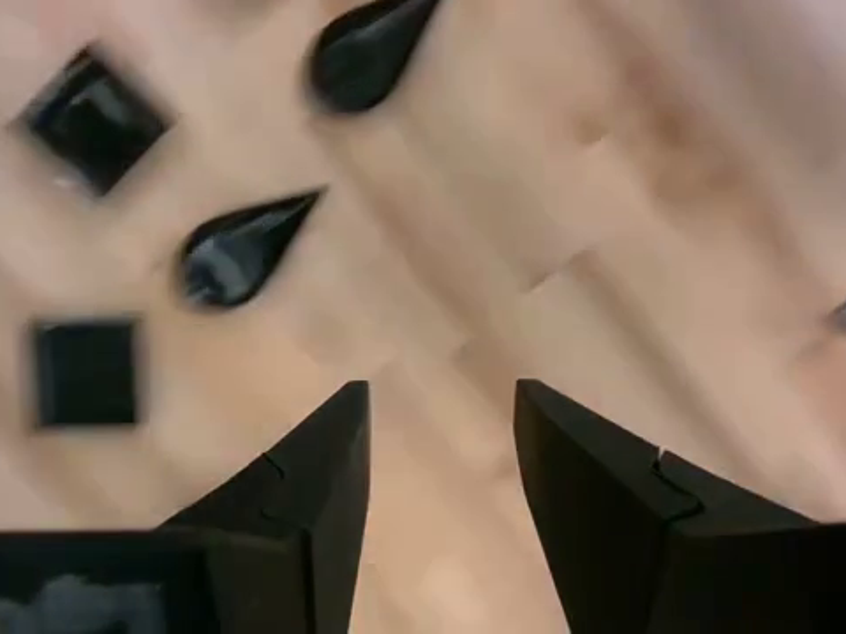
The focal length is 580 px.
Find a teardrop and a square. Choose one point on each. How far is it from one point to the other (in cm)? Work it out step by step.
Teardrop: at (249, 245), depth ≈ 31.4 cm
Square: at (87, 372), depth ≈ 32.1 cm
Offset across the image ≈ 11.7 cm
Depth offset = 32.1 − 31.4 = 0.7 cm
Straight-line distance = √(offset across the image² + depth offset²) = √(11.7² + 0.7²) = 11.7 cm
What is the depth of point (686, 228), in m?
0.330
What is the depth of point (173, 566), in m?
0.034
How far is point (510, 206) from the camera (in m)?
0.327
